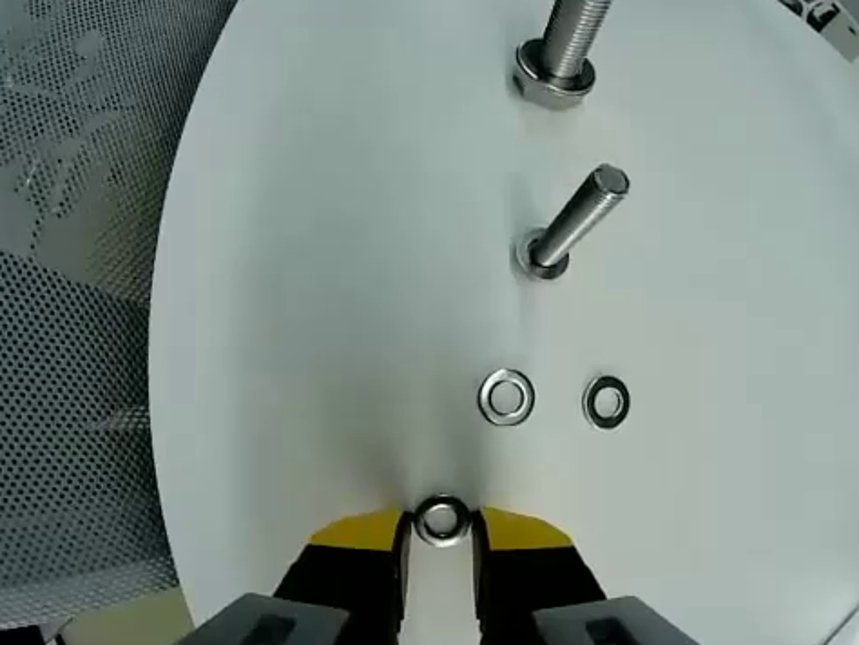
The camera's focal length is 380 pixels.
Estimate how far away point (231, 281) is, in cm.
13.3
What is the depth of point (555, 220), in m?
0.10
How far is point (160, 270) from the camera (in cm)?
13.3
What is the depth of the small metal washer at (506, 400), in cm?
12.9
